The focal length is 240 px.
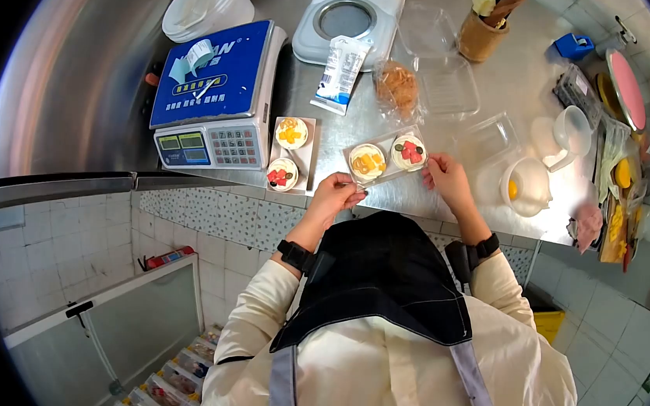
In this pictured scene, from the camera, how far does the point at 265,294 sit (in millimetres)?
344

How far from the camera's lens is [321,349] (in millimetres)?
186

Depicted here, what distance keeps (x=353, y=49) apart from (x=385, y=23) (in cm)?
11.3

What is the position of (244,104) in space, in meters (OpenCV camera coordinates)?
(-0.151, -0.179, 0.397)

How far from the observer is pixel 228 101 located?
40.2 centimetres

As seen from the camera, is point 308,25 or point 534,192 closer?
point 534,192

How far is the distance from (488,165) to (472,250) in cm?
24.0

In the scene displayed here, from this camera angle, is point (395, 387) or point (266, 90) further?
point (266, 90)

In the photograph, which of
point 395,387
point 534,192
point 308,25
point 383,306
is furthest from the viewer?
point 308,25

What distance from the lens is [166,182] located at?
60.0cm

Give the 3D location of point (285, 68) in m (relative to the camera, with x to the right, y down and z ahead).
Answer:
(-0.101, -0.321, 0.503)

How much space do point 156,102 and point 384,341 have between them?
2.171 feet

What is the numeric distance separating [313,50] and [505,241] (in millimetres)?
1322

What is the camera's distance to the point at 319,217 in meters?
0.406

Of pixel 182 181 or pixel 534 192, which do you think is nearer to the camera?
pixel 534 192

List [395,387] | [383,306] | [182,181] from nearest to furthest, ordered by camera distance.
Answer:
[395,387], [383,306], [182,181]

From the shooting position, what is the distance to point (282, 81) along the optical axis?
1.702 feet

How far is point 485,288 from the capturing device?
299 millimetres

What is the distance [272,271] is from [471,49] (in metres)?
0.592

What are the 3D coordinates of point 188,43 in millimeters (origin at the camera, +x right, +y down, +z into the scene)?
(-349, -393, 424)

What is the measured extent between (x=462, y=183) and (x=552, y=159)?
13.43 inches

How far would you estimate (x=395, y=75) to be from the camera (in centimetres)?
39.5

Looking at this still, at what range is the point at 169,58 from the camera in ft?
1.432
